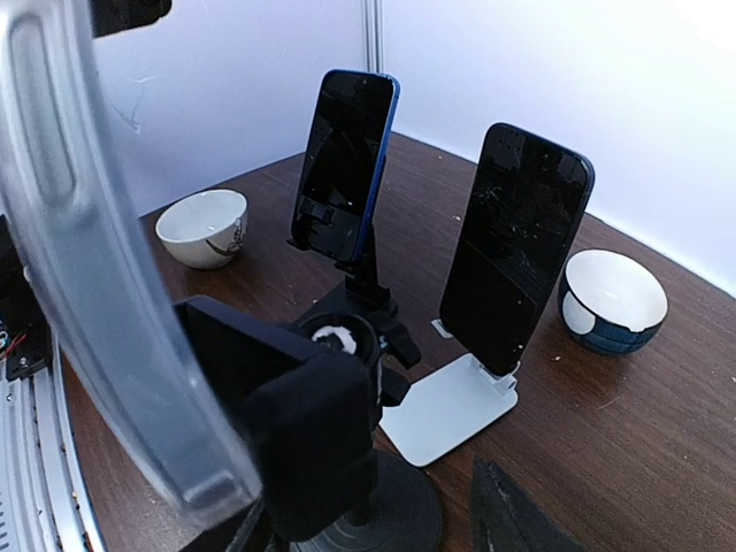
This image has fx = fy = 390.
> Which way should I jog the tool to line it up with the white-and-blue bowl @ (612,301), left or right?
right
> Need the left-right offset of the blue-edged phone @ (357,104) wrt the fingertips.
1.5 centimetres left
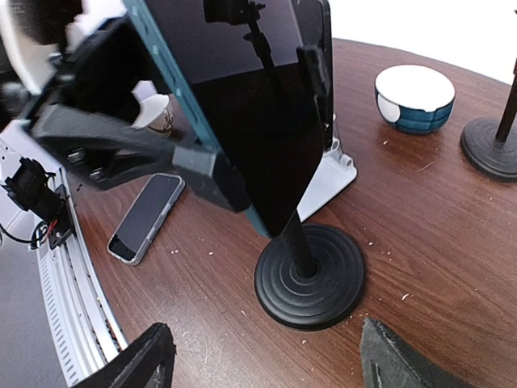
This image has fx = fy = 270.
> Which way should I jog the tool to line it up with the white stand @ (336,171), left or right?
right
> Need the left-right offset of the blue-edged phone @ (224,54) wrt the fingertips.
1.4 centimetres left
